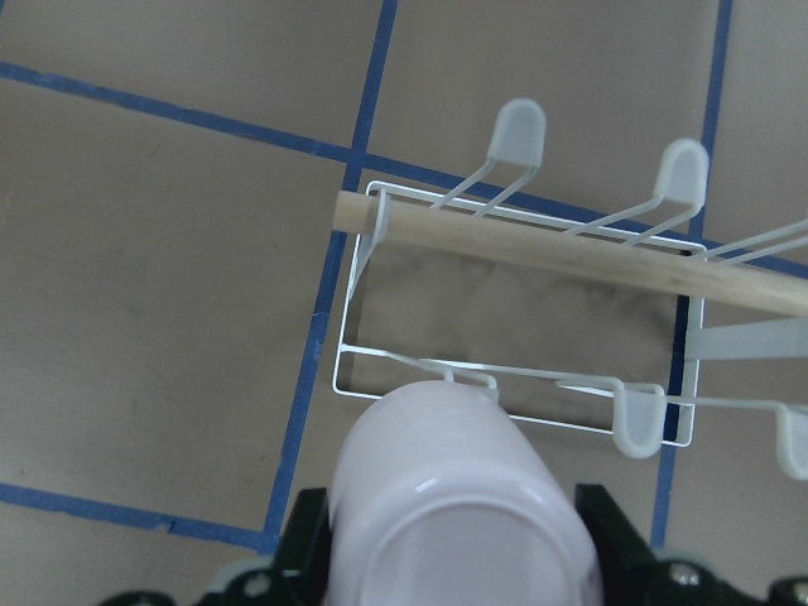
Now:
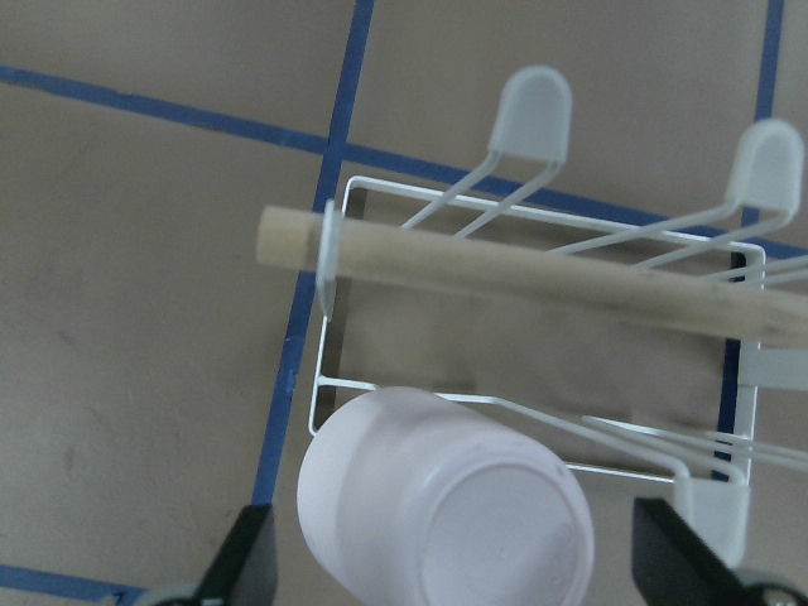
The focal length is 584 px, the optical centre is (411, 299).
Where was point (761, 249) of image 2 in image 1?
[703, 246]
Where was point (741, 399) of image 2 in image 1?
[687, 371]
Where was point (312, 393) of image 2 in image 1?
[335, 358]
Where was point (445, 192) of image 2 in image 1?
[445, 194]
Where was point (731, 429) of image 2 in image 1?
[679, 394]
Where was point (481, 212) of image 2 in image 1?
[473, 212]
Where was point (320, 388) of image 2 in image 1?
[342, 354]
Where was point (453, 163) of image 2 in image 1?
[453, 172]
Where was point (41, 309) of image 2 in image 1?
[111, 285]
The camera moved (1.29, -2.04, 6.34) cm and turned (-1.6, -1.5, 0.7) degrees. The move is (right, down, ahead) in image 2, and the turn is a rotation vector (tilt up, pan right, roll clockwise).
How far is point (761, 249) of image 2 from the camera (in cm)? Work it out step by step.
In image 1: (703, 246)
Lens distortion: small
Corrected for the turn = (703, 246) rotated by (1.6, 1.5, -0.7) degrees = (723, 225)
Disparity in x = 723 - 761 = -38 px
Pixels from centre = 723 - 411 = 312 px
Depth = (focal length * move right - pixels from centre * move ahead) / disparity = (584 * 1.29 - 312 * 6.34) / (-38) = (753.36 - 1978.08) / (-38) = -1224.72 / (-38) = 32.2 cm
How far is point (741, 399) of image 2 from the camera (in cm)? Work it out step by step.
In image 1: (687, 371)
Lens distortion: small
Corrected for the turn = (687, 371) rotated by (1.6, 1.5, -0.7) degrees = (706, 352)
Disparity in y = 352 - 399 = -47 px
Pixels from centre = 352 - 299 = 53 px
Depth = (focal length * move down - pixels from centre * move ahead) / disparity = (584 * (-2.04) - 53 * 6.34) / (-47) = (-1191.36 - 336.02) / (-47) = -1527.38 / (-47) = 32.5 cm
